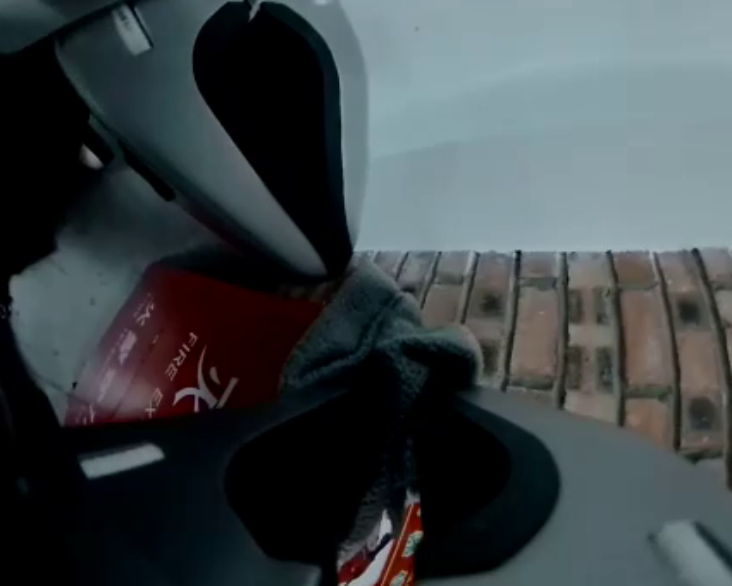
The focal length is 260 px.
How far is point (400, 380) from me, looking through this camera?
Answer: 4.0 inches
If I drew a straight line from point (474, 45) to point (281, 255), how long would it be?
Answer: 15.5 inches
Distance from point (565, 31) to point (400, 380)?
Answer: 16.4 inches
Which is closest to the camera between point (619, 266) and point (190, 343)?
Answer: point (190, 343)
